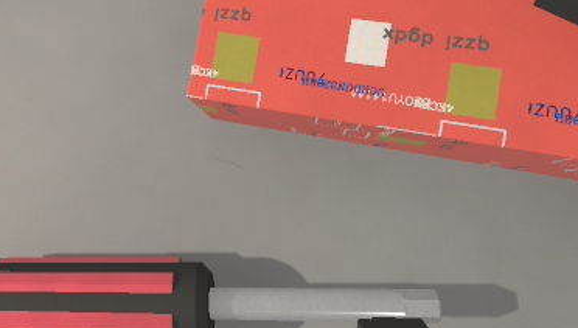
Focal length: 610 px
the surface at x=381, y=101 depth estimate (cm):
16.4
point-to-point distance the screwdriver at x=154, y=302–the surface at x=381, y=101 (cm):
8.8
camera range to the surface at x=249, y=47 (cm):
16.5
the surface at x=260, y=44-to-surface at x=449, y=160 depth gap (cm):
4.6
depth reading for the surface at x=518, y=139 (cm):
16.3
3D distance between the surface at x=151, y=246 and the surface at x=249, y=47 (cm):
8.5
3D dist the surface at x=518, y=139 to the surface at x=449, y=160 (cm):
4.9
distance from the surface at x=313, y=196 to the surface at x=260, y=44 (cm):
6.5
